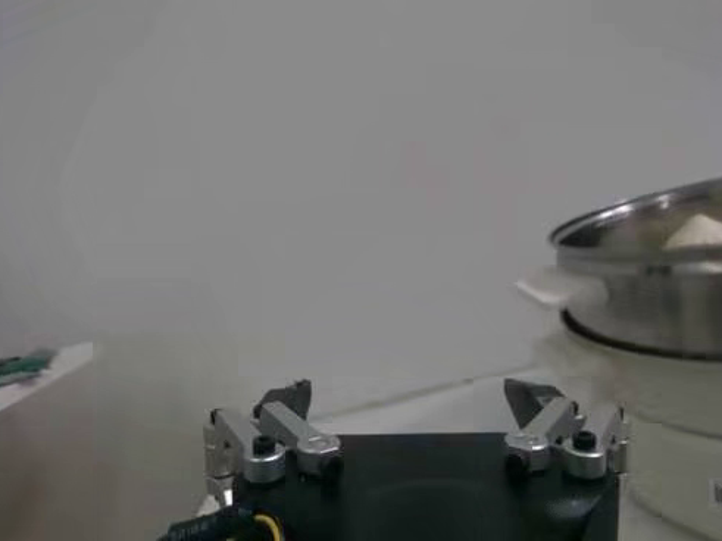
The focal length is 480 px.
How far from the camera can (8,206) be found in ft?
2.186

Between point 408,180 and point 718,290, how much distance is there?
1.412 feet

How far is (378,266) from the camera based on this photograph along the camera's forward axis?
67.2 centimetres

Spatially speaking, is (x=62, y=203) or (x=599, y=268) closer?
(x=599, y=268)

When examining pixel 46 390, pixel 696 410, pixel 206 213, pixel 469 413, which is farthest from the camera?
pixel 46 390

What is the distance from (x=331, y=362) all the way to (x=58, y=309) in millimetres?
390

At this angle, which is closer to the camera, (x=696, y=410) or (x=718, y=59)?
(x=696, y=410)

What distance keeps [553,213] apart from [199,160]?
0.484 meters

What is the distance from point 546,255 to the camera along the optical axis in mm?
665

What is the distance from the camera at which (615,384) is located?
34.8cm

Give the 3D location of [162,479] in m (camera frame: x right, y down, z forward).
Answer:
(-0.299, 0.317, 0.738)

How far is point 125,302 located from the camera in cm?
68.8

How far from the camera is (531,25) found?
0.612 m

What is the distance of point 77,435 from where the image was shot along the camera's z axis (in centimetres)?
73.0

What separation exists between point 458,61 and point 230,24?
0.294m

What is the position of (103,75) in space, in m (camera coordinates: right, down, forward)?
(-0.329, -0.249, 0.633)

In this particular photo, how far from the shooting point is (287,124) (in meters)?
0.640
